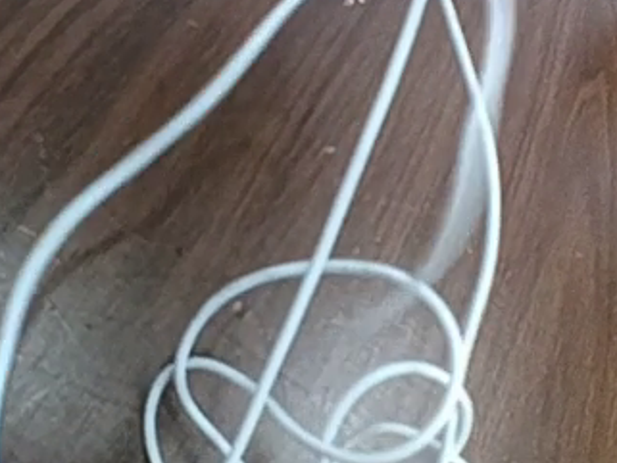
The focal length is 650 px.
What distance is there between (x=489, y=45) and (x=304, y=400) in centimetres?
14.2

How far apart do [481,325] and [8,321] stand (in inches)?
4.38

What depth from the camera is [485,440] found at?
14.8cm

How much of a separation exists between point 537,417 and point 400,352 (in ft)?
0.151

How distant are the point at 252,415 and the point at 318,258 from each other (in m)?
0.038

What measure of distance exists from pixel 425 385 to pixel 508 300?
0.039 meters

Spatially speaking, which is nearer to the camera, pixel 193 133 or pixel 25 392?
pixel 25 392

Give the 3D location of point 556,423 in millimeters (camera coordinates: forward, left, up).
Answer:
(161, -67, -51)

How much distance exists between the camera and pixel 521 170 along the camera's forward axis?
193 mm

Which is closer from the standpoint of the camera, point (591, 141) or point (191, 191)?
point (191, 191)

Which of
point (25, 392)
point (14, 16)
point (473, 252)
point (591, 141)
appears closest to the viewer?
point (25, 392)

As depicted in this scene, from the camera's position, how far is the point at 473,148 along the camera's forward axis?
0.186 meters

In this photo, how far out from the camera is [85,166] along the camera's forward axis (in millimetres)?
127

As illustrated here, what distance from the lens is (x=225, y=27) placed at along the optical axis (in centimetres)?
15.9

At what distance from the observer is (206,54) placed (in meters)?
0.153

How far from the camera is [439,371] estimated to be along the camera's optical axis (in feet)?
0.488

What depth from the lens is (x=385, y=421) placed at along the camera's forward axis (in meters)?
0.137

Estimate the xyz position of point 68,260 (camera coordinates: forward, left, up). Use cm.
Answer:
(11.8, 4.6, -0.6)

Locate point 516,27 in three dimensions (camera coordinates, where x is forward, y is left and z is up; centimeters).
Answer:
(22.6, -7.9, 7.4)

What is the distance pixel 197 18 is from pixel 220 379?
0.090m

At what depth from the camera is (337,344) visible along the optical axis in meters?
0.139

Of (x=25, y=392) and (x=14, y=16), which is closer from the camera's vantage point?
(x=25, y=392)

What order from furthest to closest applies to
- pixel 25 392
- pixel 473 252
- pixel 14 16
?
pixel 473 252, pixel 14 16, pixel 25 392
